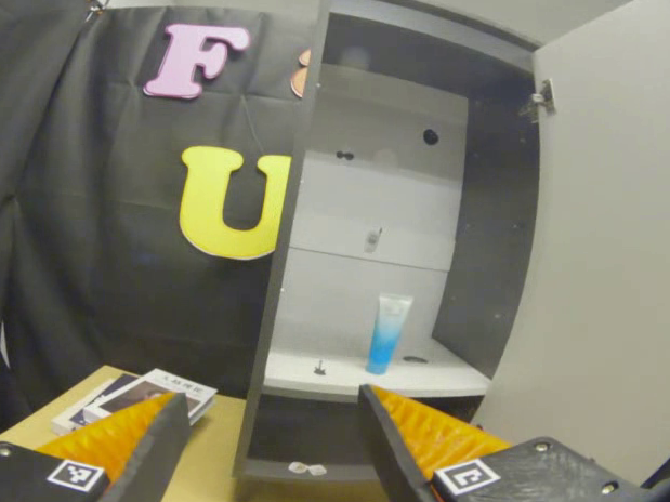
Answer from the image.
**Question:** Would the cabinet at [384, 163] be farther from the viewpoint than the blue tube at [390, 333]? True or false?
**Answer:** true

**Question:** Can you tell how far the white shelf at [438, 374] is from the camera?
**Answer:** 55.7 centimetres

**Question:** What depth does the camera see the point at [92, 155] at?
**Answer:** 83.6 centimetres

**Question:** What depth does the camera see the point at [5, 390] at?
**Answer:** 68.5 centimetres

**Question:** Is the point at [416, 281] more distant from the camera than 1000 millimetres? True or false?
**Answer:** false

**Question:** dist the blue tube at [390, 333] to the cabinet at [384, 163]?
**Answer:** 44.1 centimetres

